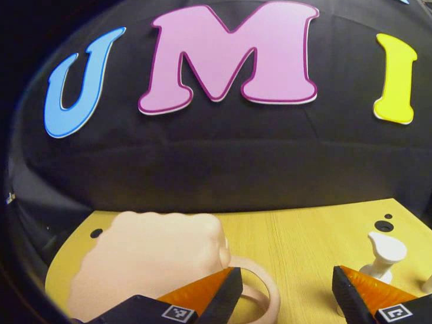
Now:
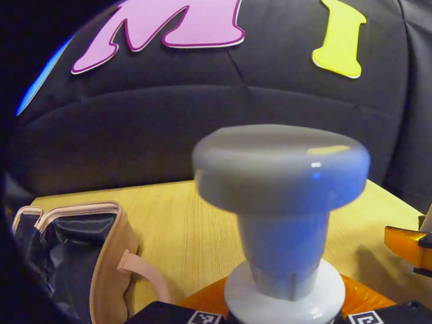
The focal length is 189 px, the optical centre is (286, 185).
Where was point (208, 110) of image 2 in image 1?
[287, 159]
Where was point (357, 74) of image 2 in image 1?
[410, 120]
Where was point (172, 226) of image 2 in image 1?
[259, 254]
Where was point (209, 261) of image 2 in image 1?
[292, 282]
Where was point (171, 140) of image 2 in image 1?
[253, 182]
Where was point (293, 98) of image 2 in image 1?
[356, 148]
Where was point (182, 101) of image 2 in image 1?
[264, 152]
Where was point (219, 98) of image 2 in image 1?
[297, 150]
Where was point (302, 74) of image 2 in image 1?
[364, 126]
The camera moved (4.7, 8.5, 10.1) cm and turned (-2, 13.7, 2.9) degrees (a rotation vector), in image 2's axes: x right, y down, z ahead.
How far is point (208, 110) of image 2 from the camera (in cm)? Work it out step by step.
Match in image 1: (287, 159)
Lens distortion: too large to triangulate
Depth ≈ 31.4 cm
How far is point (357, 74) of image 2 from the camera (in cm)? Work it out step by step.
Match in image 1: (410, 120)
Lens distortion: too large to triangulate
Depth ≈ 39.0 cm
